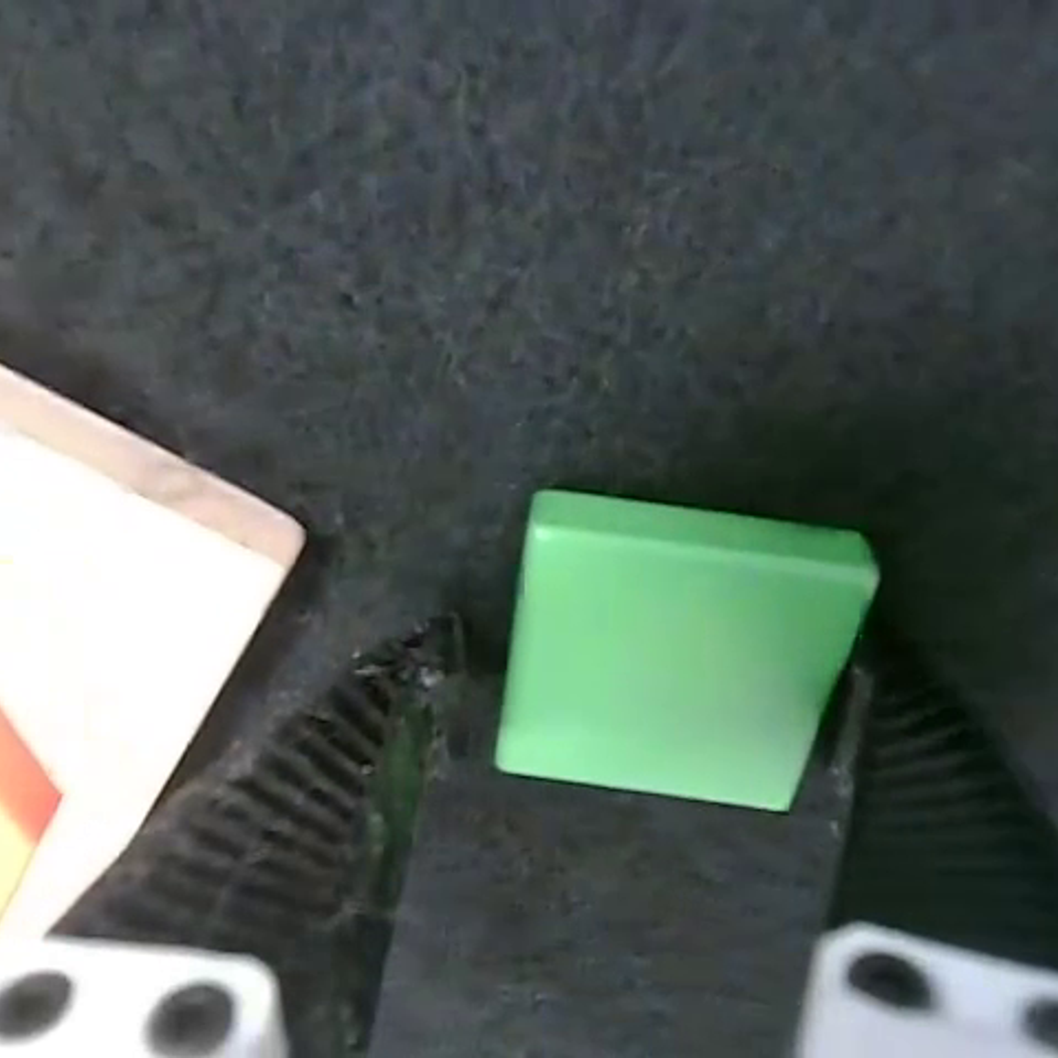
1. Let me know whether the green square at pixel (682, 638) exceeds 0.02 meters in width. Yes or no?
yes
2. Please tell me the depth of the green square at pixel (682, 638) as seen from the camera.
Roughly 0.105 meters from the viewpoint.
